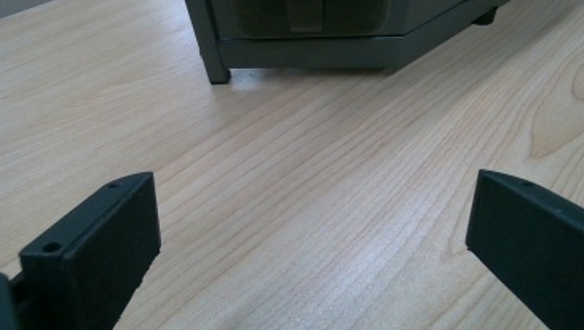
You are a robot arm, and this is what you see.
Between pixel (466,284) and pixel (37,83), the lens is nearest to pixel (466,284).
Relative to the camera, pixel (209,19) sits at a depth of 0.149 m.
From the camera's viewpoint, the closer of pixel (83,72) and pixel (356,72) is pixel (356,72).
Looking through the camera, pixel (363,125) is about 0.147 m away.
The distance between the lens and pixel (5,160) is 0.152 m.
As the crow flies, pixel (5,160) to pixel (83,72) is 0.076 m.
